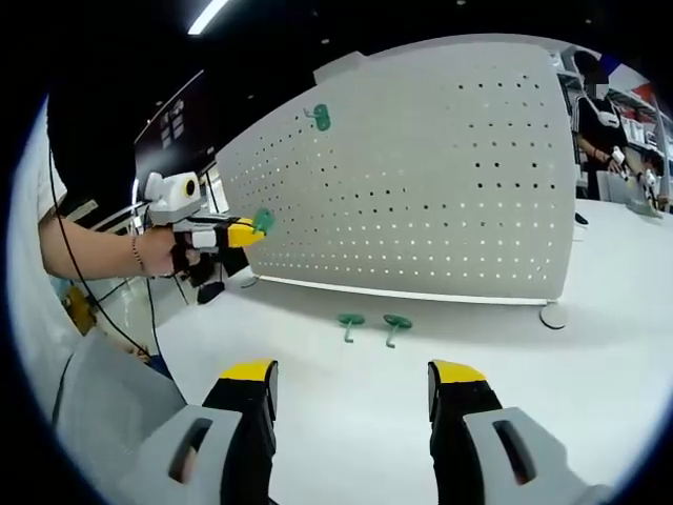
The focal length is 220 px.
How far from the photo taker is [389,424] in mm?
174

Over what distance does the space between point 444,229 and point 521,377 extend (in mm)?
218

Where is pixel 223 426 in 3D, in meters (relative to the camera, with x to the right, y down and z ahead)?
(-0.038, 0.051, 0.045)

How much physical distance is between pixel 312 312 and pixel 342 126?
0.318 m

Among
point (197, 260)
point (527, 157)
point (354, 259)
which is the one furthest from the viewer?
point (354, 259)

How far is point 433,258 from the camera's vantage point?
0.314 meters

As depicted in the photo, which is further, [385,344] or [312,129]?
[312,129]

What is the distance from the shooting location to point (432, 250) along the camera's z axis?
310 mm

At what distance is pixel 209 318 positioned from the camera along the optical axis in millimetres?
450

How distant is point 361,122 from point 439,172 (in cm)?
12.8

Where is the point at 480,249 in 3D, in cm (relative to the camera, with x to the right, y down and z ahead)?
(18.1, -1.2, 27.0)

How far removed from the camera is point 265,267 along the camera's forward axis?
1.835 ft

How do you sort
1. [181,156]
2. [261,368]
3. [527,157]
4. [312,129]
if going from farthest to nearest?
[181,156]
[312,129]
[527,157]
[261,368]

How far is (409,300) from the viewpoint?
36.1 centimetres

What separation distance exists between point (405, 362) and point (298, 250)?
0.312 m

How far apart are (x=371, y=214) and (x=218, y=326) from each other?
0.392 m

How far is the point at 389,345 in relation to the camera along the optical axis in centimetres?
27.9

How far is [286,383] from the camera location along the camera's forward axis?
250mm

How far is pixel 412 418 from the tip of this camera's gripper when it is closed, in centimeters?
12.5

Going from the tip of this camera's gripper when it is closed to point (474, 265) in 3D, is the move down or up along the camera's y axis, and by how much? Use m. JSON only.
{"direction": "up", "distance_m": 0.045}

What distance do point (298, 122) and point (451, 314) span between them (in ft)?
1.294

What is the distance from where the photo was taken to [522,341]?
0.678 ft

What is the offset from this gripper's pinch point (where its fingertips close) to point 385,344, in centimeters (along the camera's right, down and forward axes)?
(3.8, 6.1, 15.6)

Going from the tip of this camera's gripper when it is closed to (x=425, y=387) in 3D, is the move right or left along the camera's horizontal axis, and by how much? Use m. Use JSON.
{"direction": "right", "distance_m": 0.073}

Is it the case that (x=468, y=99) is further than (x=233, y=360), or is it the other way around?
(x=233, y=360)

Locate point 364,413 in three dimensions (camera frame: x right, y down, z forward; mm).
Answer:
(16, 163, 193)

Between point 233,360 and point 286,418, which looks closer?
point 286,418
